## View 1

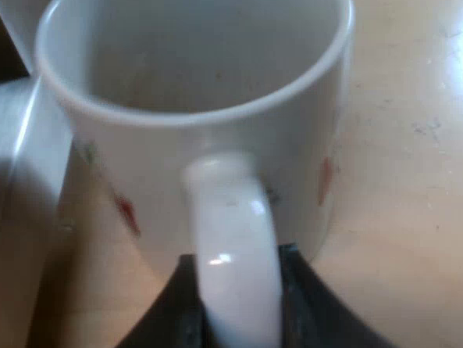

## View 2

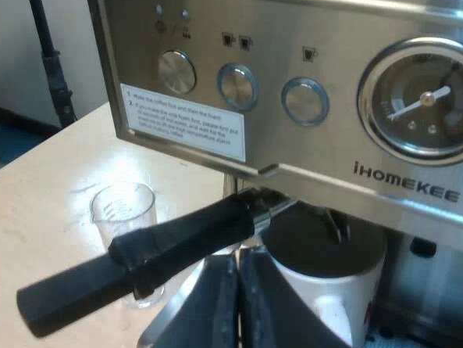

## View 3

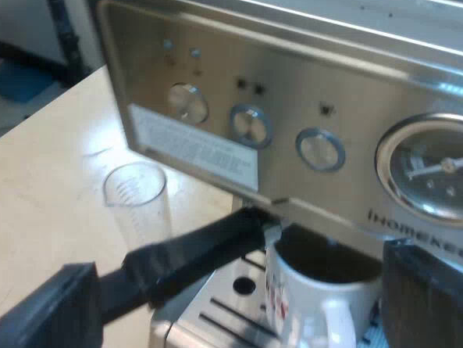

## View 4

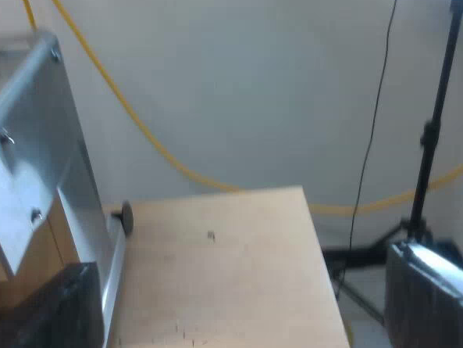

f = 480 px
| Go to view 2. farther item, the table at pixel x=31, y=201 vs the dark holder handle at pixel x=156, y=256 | The table. |
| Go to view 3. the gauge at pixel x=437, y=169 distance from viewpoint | 16 centimeters. |
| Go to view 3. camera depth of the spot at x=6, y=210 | 53 centimeters. |
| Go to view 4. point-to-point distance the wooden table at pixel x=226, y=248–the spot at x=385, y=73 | 75 centimeters. |
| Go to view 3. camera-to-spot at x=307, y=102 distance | 17 centimeters. |
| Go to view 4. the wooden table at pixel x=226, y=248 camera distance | 70 centimeters. |
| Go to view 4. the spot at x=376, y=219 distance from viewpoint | 150 centimeters. |
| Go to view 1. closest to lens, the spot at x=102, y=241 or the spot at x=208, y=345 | The spot at x=208, y=345. |
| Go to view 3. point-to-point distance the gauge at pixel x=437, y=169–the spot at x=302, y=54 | 6 centimeters. |
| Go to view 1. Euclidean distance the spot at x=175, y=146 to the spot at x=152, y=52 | 7 centimeters. |
